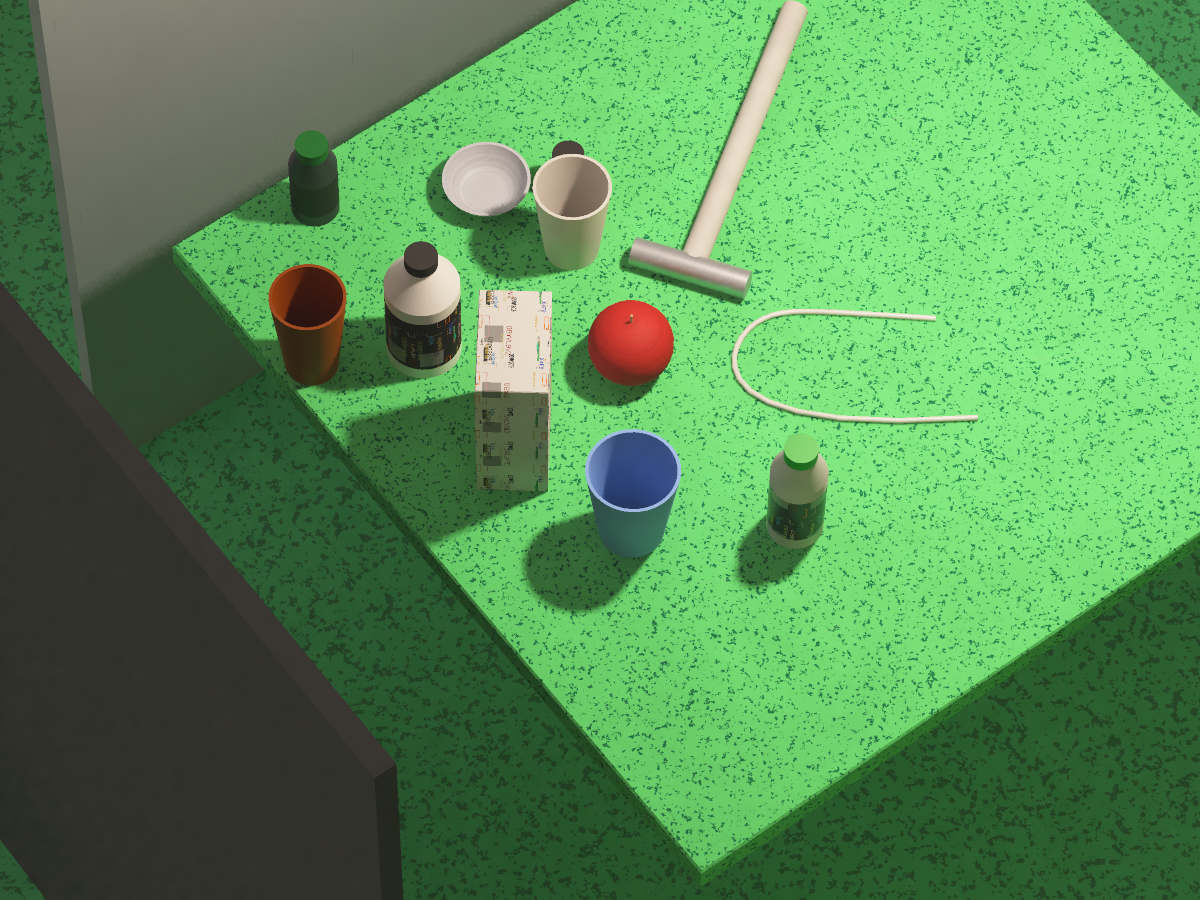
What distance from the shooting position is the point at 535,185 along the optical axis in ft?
15.47

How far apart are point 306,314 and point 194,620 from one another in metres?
0.69

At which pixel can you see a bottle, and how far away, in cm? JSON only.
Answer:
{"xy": [797, 493], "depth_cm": 456.2}

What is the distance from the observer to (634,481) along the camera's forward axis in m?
4.64

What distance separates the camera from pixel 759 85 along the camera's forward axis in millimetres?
4864

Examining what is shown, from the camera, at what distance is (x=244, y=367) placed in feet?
17.84

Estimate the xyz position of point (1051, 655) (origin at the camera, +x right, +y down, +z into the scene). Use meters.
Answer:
(0.456, 0.207, 5.307)

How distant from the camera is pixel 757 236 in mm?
4809

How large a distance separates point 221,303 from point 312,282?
0.13m

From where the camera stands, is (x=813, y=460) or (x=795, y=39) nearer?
(x=813, y=460)

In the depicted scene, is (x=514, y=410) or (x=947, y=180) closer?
(x=514, y=410)

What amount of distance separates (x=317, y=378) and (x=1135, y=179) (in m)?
0.78

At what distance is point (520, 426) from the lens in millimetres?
4573

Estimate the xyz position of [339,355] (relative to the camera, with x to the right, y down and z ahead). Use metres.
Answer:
(-0.233, -0.085, 4.712)

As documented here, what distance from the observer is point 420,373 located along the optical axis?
4.72 m

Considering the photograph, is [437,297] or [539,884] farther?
[539,884]

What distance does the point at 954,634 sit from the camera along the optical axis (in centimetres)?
459.9

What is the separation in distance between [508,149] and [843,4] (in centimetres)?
36.3
